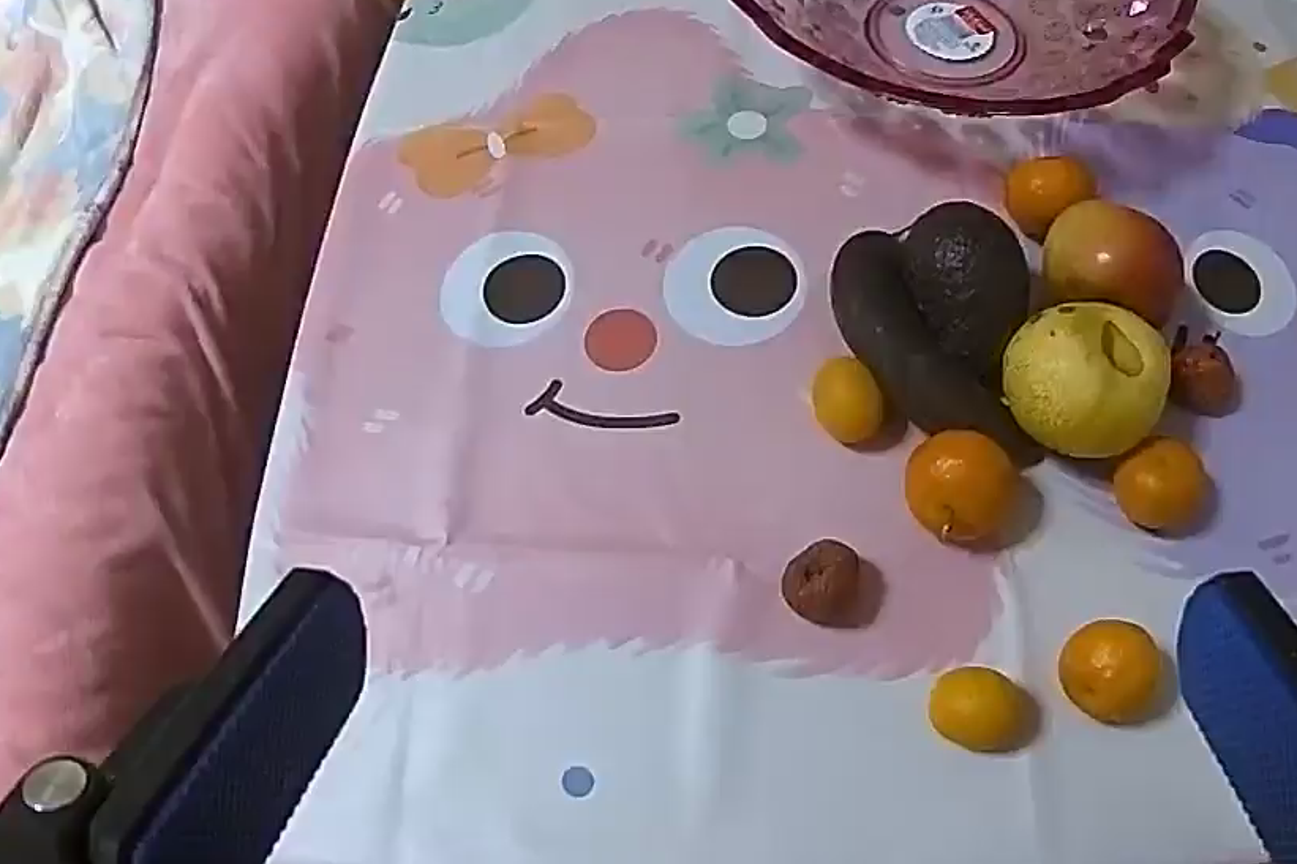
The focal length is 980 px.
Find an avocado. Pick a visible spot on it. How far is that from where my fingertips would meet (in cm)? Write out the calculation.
Where the fingertips would meet: at (759, 559), depth ≈ 13.1 cm
Avocado: at (964, 256), depth ≈ 41.8 cm
Ahead = object depth - fingertip depth = 41.8 - 13.1 = 28.7 cm
Right of the fingertips ≈ 8.9 cm
Down from the fingertips ≈ -5.6 cm
Distance = √(ahead² + right² + down²) = √(28.7² + 8.9² + (-5.6)²) = 30.6 cm
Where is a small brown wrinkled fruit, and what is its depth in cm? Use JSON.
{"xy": [823, 577], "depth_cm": 36.6}
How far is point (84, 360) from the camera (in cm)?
59.5
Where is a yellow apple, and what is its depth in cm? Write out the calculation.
Position in the image: (1086, 370)
Edge pixels: (1085, 302), (1085, 457)
Span in pixels = 457 - 302 = 155 px
Physical span ≈ 6.4 cm
Depth = focal length · physical span / span in pixels = 980 · 6.4 / 155 = 40.5 cm
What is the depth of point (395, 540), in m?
0.399
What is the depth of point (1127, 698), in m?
0.333
